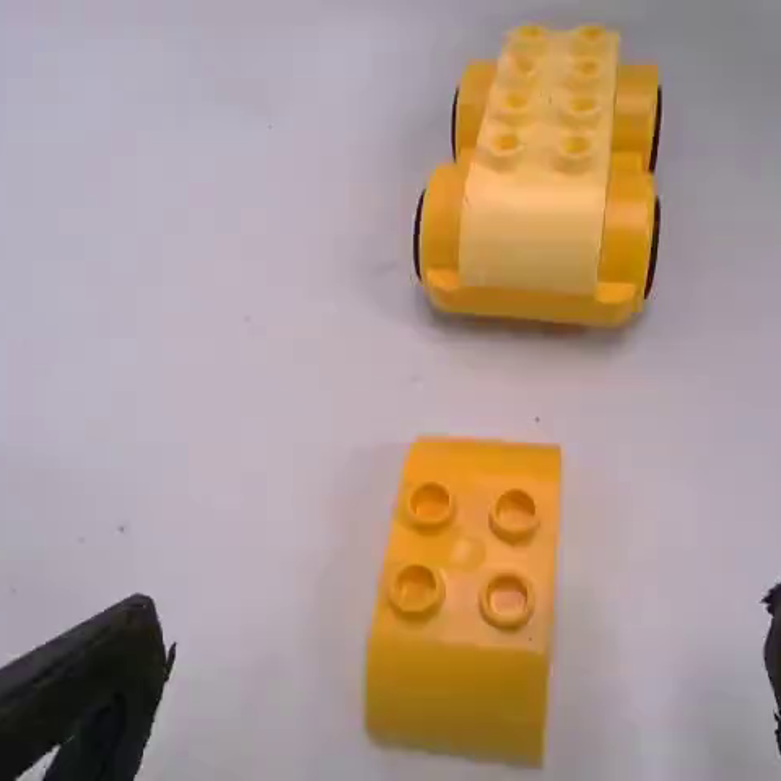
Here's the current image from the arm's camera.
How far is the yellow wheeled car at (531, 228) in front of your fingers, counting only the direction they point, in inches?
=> 2.9 in.
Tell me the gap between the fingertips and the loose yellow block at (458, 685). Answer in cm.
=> 2.0 cm.
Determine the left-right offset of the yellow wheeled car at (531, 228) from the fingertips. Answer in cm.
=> Right by 1.5 cm.
